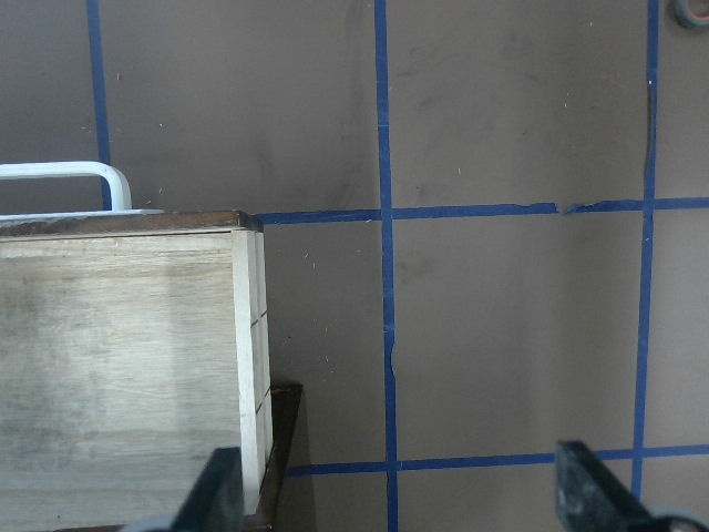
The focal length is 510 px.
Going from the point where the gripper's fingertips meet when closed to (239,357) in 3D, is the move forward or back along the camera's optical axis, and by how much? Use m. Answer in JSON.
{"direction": "forward", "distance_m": 0.137}

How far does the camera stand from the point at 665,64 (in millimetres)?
447

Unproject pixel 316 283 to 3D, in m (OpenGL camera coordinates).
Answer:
(-0.036, -0.014, -0.464)

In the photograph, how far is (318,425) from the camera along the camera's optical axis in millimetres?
481

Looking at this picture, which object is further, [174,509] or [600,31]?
[600,31]

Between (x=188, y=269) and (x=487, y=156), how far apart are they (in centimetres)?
27.2

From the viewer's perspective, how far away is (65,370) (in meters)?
0.342

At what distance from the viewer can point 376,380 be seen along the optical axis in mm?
477

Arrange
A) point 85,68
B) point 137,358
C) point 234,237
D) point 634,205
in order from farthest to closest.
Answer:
1. point 634,205
2. point 85,68
3. point 137,358
4. point 234,237

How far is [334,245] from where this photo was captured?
0.460 metres

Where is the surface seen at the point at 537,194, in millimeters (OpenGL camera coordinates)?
(163, 66, -459)

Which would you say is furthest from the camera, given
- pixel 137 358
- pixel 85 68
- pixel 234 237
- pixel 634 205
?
pixel 634 205

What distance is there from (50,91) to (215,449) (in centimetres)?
33.1

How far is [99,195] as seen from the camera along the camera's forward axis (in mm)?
449

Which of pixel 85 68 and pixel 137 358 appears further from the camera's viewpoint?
pixel 85 68

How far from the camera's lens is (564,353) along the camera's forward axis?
0.479m

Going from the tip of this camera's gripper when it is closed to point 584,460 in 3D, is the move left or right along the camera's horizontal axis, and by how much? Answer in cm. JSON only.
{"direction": "right", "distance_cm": 4.6}

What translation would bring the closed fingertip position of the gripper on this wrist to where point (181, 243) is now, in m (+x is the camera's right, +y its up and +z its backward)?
(-0.116, 0.072, -0.144)

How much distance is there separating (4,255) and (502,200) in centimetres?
37.6

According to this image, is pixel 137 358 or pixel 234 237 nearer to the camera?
pixel 234 237

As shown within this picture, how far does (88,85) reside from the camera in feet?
1.431

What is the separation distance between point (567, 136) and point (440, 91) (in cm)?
12.0

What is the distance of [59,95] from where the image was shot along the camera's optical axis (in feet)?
1.433

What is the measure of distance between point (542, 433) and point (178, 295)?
14.09 inches

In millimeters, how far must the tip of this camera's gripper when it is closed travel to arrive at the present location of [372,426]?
335

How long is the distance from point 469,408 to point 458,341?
0.066 metres

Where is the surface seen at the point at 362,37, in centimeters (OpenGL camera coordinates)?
(0.6, 19.7, -43.7)
